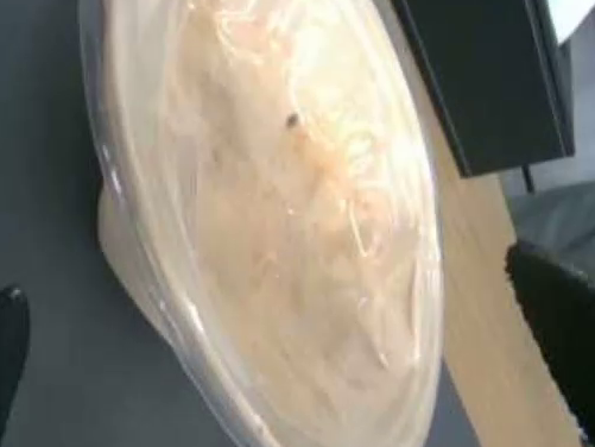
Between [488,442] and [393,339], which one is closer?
[393,339]

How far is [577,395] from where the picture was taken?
0.344 ft

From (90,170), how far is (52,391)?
0.055 metres

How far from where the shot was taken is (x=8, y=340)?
10.2 cm

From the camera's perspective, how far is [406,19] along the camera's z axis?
1.467 feet

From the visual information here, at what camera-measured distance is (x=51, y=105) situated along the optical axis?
173mm

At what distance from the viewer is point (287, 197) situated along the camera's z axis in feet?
0.750

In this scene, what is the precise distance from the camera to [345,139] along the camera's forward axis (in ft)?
0.798

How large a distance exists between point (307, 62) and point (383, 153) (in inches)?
2.20

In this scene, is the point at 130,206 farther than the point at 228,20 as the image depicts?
No

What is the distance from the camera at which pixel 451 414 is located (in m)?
0.469

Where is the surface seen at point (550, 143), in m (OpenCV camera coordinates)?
(0.205, -0.049, 0.508)

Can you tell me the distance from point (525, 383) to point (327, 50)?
0.576m

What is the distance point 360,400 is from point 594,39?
269.8 cm

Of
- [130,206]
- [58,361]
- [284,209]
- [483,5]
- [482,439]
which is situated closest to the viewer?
[130,206]

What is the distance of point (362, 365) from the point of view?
0.807 ft

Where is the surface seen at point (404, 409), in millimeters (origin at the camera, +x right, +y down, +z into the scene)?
(43, 58, 247)

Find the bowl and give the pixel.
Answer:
(265, 152)
